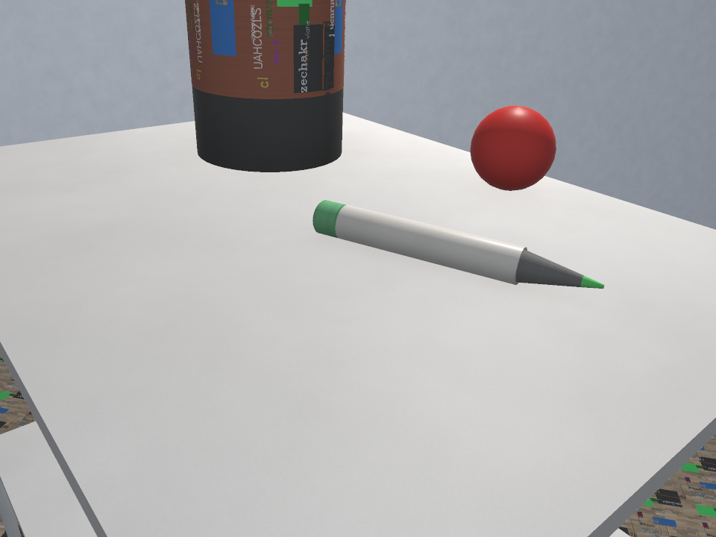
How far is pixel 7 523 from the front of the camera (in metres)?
0.459

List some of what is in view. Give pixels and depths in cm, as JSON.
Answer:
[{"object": "marker", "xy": [444, 246], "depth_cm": 23.6}]

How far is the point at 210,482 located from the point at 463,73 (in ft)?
9.692

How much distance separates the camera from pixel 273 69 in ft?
1.046

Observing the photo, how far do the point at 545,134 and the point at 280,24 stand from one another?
14.3cm

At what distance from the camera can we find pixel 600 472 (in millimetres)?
148

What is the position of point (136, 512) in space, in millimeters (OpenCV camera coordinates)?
(-47, 52, 132)

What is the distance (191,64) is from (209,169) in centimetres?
5.9

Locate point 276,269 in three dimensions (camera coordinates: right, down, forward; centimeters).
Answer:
(-3.1, 0.0, 23.7)

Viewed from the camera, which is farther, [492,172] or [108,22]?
[108,22]

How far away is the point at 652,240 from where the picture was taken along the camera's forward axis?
27.7 centimetres

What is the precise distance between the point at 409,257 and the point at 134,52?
2450 mm

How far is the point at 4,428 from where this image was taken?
87.06 inches

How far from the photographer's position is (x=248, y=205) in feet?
0.973

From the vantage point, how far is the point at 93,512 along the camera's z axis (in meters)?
0.133

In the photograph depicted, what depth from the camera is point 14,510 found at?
0.376 meters

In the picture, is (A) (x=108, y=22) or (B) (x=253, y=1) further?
(A) (x=108, y=22)
